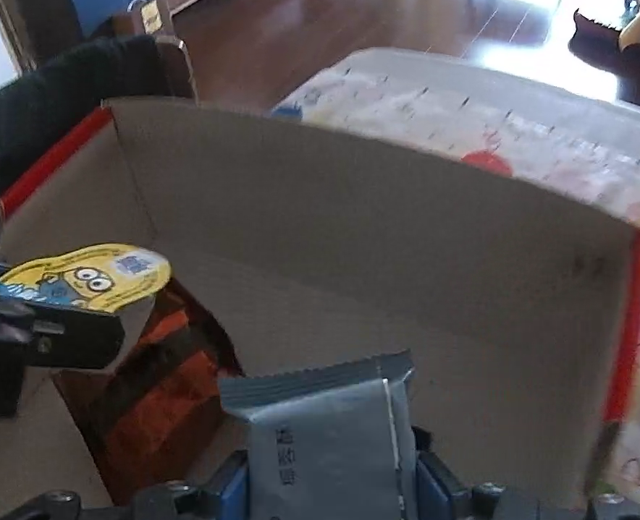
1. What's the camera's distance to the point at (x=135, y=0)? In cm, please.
~191.6 cm
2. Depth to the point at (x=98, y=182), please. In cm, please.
~28.7 cm
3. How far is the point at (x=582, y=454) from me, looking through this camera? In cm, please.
~13.9 cm
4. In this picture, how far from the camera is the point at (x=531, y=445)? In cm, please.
~23.0 cm
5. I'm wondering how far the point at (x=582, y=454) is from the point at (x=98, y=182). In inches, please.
~10.7 in
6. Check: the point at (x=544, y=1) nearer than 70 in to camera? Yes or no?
no
